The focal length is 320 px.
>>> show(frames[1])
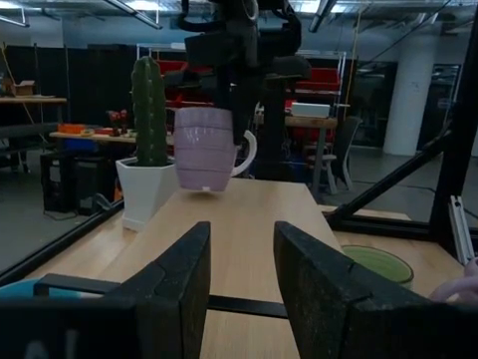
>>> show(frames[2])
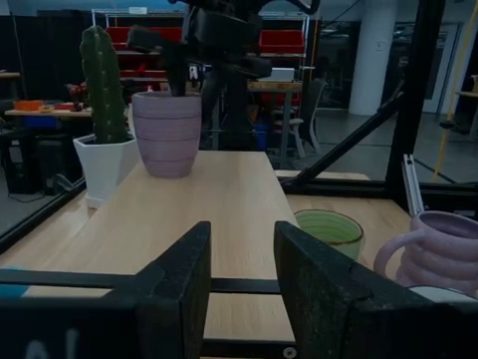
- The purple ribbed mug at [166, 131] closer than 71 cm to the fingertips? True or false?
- true
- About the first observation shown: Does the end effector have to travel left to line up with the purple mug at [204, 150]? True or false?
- true
